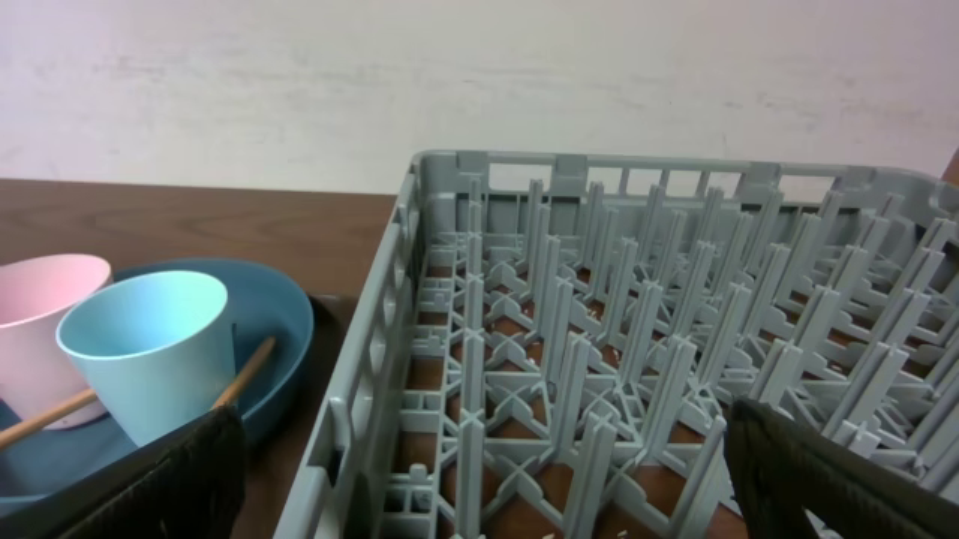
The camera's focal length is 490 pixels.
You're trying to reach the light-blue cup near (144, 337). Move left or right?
Left.

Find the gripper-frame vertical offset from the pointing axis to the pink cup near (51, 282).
Down: 59 mm.

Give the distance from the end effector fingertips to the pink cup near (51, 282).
327 mm.

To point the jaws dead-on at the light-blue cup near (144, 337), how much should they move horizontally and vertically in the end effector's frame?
Left: 194 mm, down: 83 mm.

